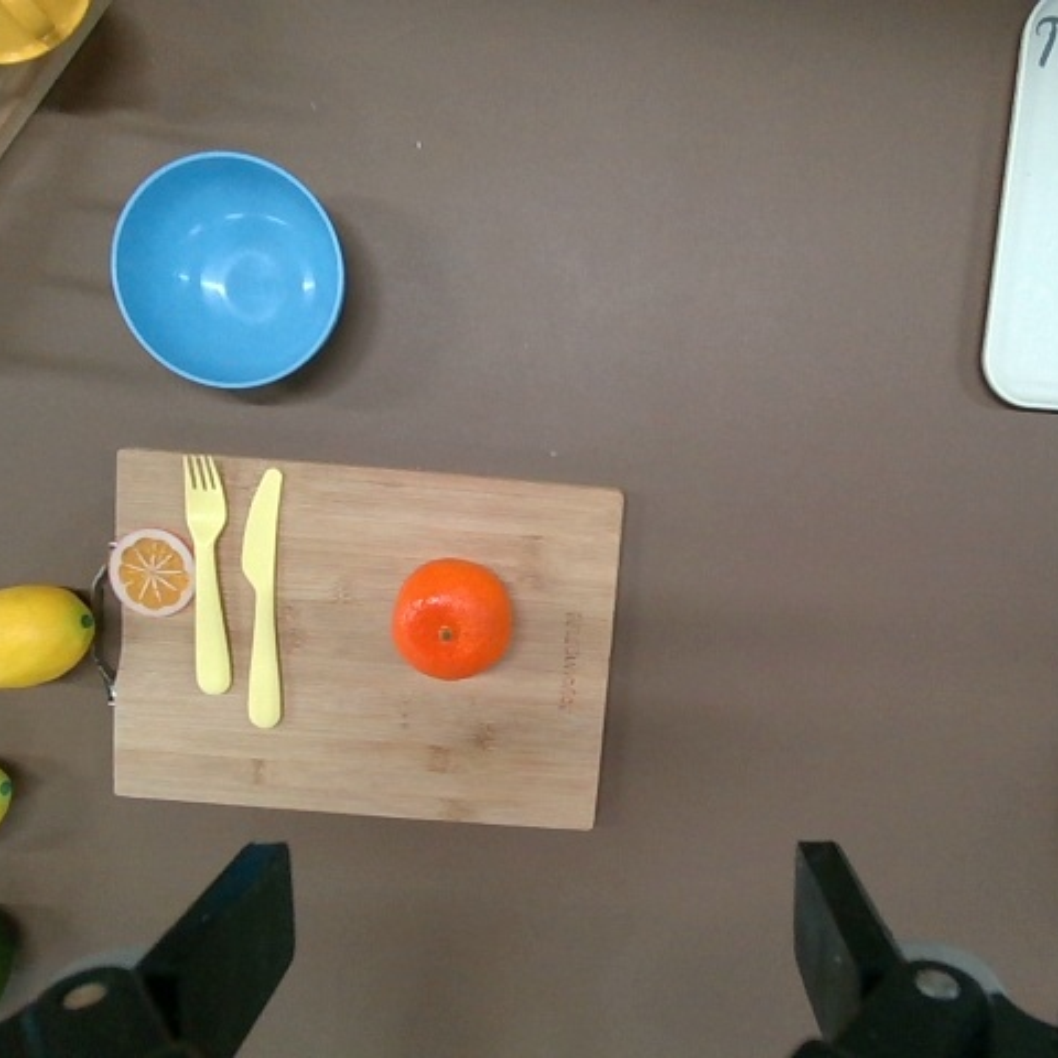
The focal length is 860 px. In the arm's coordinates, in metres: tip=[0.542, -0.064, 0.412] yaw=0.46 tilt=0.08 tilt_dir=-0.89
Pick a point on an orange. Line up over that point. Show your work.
Orange: at (452, 616)
Going straight down, the gripper lands at: (573, 531)
Gap right in the image ≈ -0.072 m
Gap up in the image ≈ -0.040 m
Image right, in the arm's axes = (cos(yaw), sin(yaw)) = (cos(0.46), sin(0.46)) = (0.896, 0.444)
Image up, in the arm's axes = (-sin(yaw), cos(yaw)) = (-0.444, 0.896)
Move = gap right × image right + gap up × image up = -0.072 × (0.896, 0.444) + (-0.040) × (-0.444, 0.896) = (-0.047, -0.068) m
Target = tip + move = (0.542, -0.064) + (-0.047, -0.068) = (0.495, -0.132) m
Distance to move = √((-0.047)² + (-0.068)²) = 0.083 m
Lined up already (within 0.02 m)? 0.083 ≥ 0.02, so no
